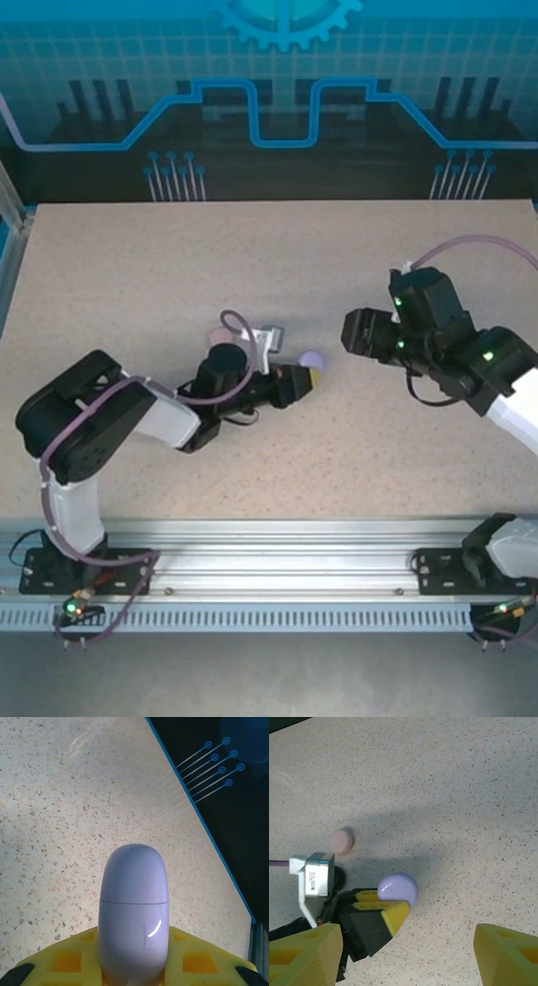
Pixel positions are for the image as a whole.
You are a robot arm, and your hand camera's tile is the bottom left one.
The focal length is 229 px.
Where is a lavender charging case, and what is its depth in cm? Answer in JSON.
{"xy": [133, 916], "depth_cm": 5.8}
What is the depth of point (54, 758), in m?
0.225
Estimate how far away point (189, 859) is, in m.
0.391
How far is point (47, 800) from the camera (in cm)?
19.4
